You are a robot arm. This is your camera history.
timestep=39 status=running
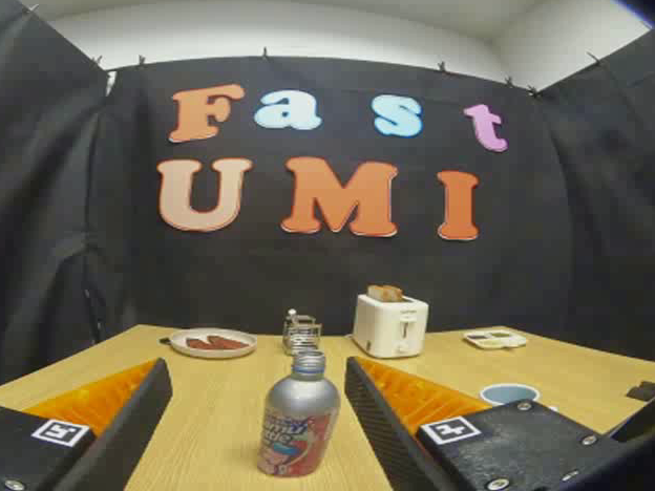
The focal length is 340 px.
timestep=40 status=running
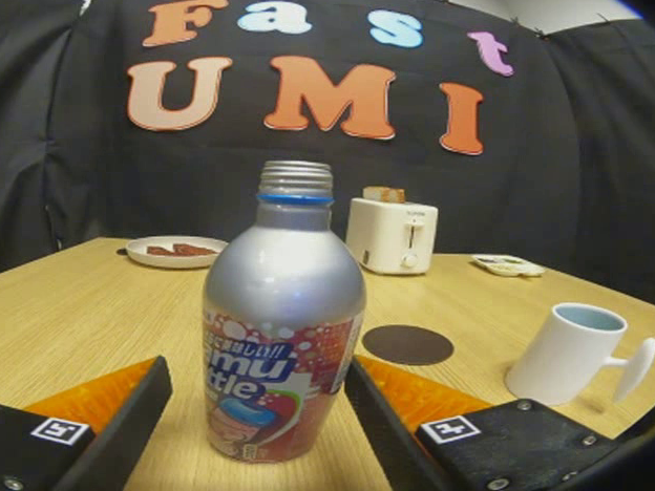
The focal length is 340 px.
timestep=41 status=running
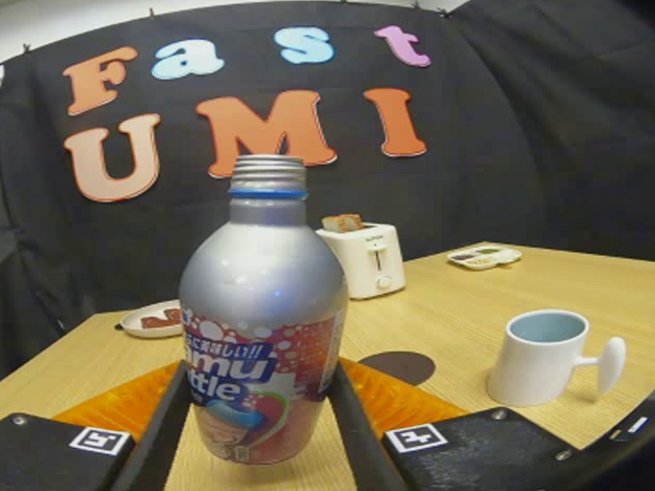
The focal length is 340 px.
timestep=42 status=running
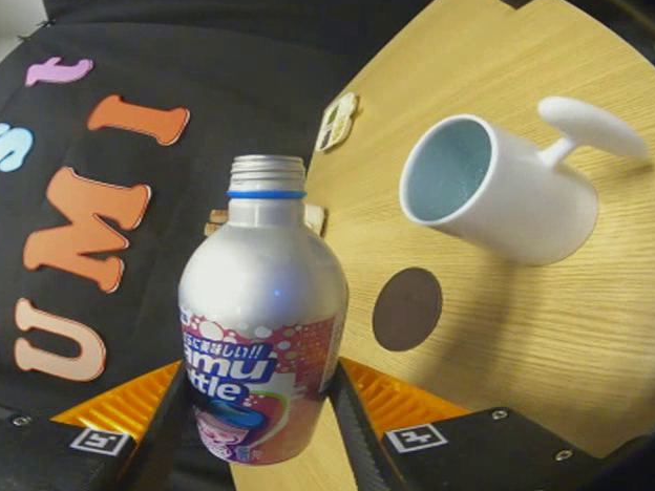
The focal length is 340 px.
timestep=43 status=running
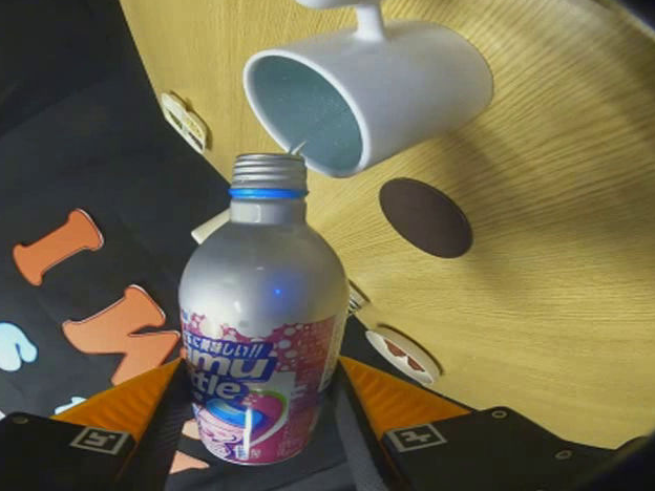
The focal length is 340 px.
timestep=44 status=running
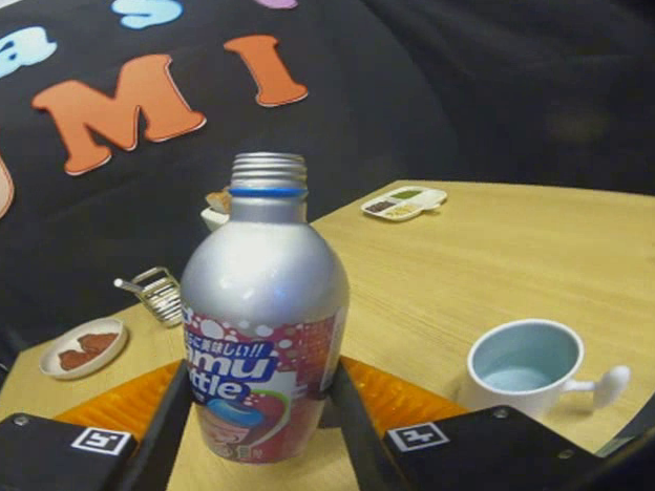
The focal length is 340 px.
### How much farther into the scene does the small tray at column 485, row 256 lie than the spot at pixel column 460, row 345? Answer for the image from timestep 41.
It's 32.9 centimetres farther away.

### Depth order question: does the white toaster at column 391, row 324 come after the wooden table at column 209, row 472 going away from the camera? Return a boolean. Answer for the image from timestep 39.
True

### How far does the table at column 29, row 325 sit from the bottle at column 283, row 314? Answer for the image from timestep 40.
About 31.5 centimetres, straight-line.

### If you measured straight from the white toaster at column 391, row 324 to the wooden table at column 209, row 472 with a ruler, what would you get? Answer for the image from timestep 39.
Just about 51.9 centimetres.

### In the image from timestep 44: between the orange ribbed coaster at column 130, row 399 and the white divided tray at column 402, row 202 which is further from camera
The white divided tray, I'd say.

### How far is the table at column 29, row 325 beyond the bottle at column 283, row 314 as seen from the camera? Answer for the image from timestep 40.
My estimate is 12.5 centimetres.

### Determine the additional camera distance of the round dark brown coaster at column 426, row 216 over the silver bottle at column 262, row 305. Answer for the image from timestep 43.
That's about 17.6 centimetres.

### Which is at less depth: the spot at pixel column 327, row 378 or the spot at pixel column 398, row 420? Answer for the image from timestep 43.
The spot at pixel column 398, row 420 is nearer.

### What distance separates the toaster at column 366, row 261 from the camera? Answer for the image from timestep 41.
That's 61.8 centimetres.

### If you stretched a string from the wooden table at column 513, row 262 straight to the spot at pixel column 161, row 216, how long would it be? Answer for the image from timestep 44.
The distance is about 67.0 centimetres.

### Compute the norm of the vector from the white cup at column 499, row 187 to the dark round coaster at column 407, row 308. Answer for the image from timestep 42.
Estimated: 17.3 centimetres.

